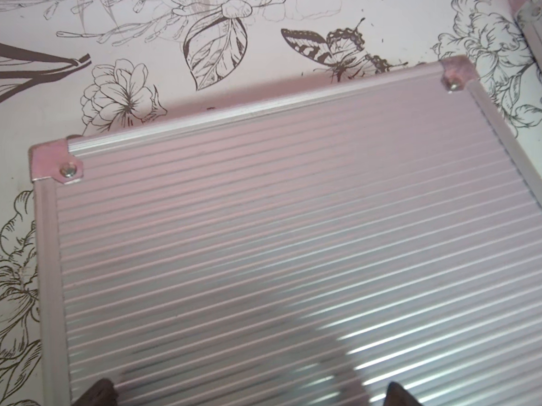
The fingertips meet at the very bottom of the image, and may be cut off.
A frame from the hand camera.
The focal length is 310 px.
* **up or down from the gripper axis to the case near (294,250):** up
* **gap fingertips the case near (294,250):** 2 in
